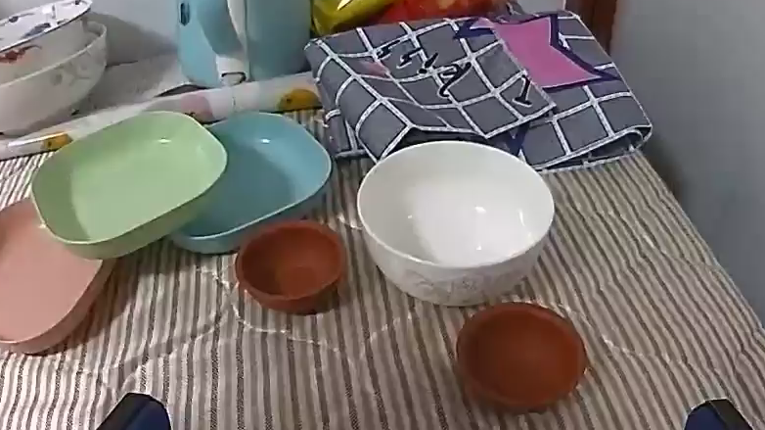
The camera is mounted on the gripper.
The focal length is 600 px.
Tell me the distance between the camera and the light blue kettle located at [245, 0]. [inches]
roughly 20.3 inches
Tell me the distance between the camera and the white bowl located at [456, 220]. [inches]
roughly 16.3 inches
Tell me the distance between the camera and the small brown bowl located at [516, 354]. [inches]
roughly 13.3 inches
Before I do anything, I need to know how wide the white bowl located at [456, 220] is. [inches]
roughly 4.6 inches
